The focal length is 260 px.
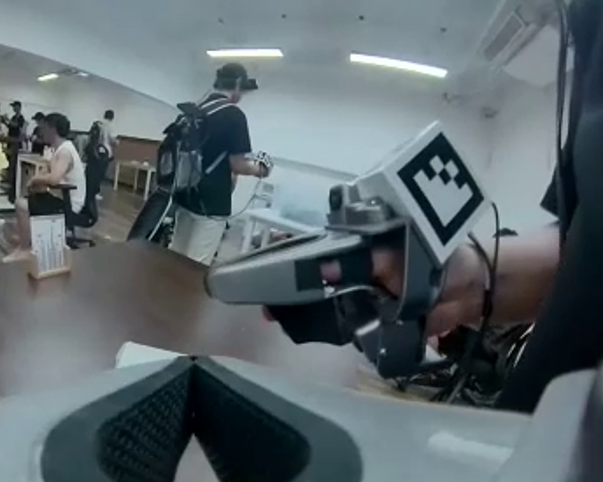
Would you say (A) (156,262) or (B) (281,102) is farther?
(B) (281,102)

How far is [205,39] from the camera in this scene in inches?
138.68

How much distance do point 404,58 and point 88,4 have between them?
458.5 cm

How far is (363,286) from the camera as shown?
178mm

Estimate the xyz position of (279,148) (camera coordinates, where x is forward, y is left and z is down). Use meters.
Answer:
(4.401, 0.312, -1.570)

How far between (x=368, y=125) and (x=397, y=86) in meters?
0.802

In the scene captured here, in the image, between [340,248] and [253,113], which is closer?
[340,248]

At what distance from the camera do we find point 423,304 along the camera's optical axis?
165 millimetres

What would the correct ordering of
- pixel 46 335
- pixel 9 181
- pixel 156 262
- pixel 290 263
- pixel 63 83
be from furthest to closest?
pixel 63 83 > pixel 9 181 > pixel 156 262 > pixel 46 335 > pixel 290 263

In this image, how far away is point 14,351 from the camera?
0.220 meters

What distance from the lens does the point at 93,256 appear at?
591 millimetres

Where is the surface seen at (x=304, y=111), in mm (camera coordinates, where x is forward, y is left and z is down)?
(4281, -143, -2147)

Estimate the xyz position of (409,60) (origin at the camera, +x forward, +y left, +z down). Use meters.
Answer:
(3.628, -1.774, -2.567)

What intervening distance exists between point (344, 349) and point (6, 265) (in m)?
0.837

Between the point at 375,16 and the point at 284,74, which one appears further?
the point at 284,74

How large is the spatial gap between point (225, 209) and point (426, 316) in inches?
50.47

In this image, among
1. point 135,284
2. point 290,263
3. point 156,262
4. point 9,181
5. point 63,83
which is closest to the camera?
point 290,263

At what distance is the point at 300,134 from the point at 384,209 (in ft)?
14.878

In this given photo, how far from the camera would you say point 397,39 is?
331.2 centimetres

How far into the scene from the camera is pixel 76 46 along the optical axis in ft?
6.846

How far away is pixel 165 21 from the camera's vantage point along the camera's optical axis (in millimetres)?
2942

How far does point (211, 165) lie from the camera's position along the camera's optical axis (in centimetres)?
125.7

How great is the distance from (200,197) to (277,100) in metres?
3.704
